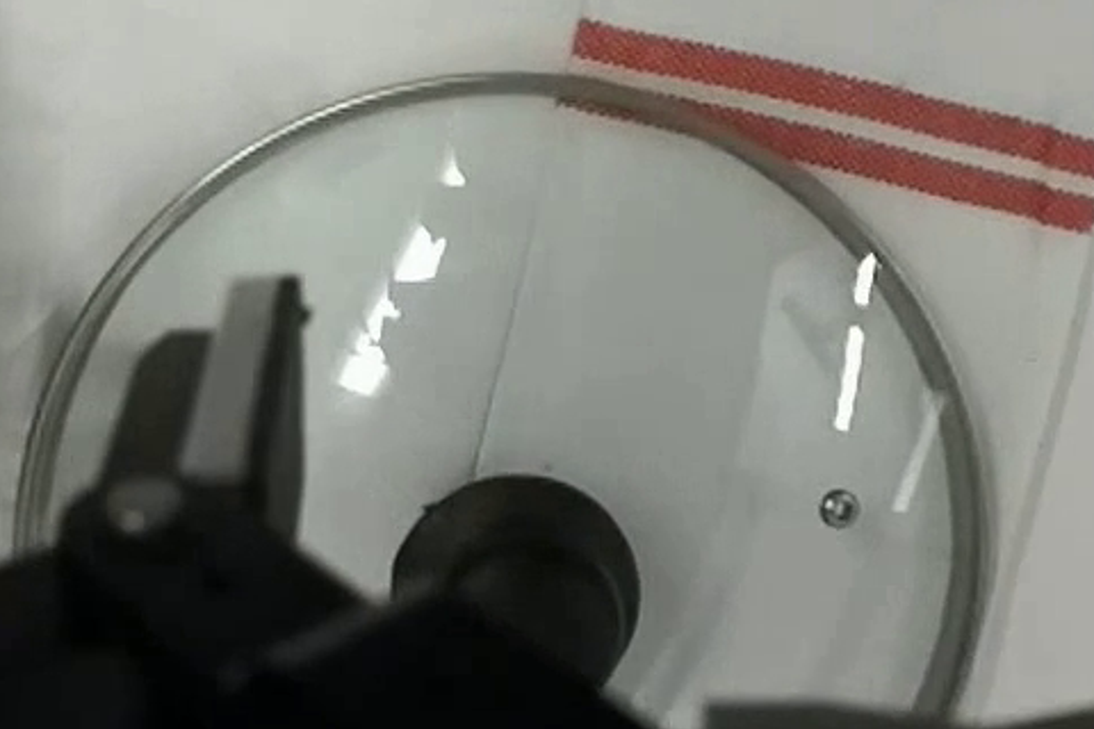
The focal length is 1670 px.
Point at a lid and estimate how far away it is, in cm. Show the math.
Location: (611, 308)
Opposite edges: (124, 257), (981, 501)
Size in the image = √((981 - 124)² + (501 - 257)²) = 891 px
Real size ≈ 22.9 cm
Depth = focal length · real size / size in the image = 1670 · 22.9 / 891 = 42.9 cm
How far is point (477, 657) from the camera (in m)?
0.092
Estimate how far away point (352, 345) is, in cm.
42.5
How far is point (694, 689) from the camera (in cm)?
44.0
